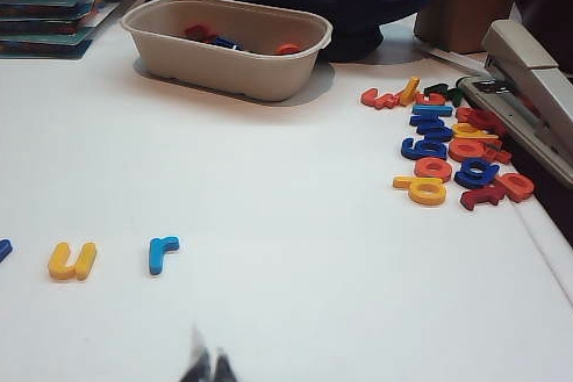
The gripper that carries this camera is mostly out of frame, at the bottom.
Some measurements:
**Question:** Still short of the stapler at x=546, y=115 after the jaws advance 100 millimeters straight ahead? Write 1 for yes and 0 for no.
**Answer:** 1

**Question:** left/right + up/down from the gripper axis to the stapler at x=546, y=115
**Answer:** You'd move 20.8 centimeters right and 9.0 centimeters down.

